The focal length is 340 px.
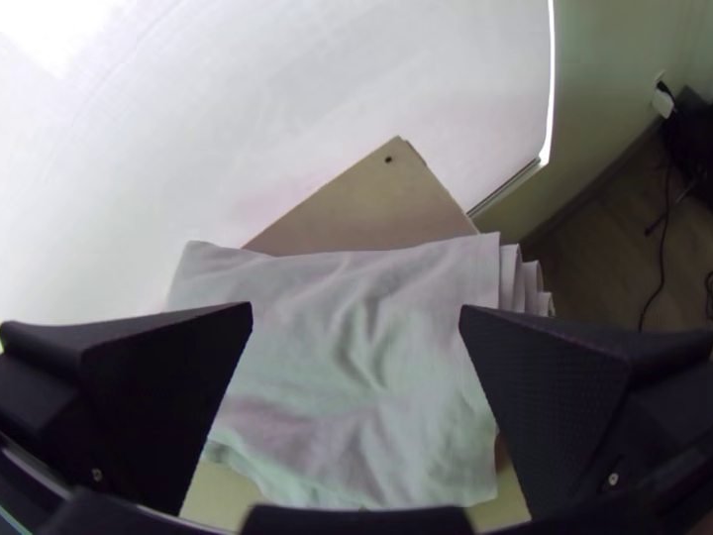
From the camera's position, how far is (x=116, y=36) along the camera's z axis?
0.15 metres

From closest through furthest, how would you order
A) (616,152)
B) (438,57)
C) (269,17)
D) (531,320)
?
(531,320), (269,17), (438,57), (616,152)

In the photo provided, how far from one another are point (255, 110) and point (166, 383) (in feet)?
0.82

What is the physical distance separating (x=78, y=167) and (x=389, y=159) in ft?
0.91

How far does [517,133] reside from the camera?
1.443 ft

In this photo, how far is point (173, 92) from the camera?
20.8 centimetres

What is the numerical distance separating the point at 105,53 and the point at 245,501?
381 millimetres

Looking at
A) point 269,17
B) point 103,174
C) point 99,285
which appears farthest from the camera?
point 99,285

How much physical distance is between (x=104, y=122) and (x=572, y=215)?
1317mm

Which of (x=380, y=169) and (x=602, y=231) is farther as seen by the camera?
(x=602, y=231)

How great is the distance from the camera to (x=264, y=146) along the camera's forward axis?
287 mm

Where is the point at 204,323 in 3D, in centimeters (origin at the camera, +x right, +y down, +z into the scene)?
(-3.8, 1.5, 7.9)

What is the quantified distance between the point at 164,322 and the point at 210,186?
26.2 centimetres

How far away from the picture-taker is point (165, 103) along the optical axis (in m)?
0.21

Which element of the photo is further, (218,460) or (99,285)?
(99,285)

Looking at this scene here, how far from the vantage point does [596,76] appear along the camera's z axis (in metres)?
0.41

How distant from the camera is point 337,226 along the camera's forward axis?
286 millimetres

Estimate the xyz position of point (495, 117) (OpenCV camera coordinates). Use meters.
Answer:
(0.185, -0.193, 0.389)

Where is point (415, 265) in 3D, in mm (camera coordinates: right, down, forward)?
(36, -1, 208)

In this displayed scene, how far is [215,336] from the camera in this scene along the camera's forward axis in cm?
8.4

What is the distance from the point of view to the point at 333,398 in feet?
0.66

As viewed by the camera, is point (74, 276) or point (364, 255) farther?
point (74, 276)

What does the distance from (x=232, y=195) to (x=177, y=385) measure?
0.911 ft
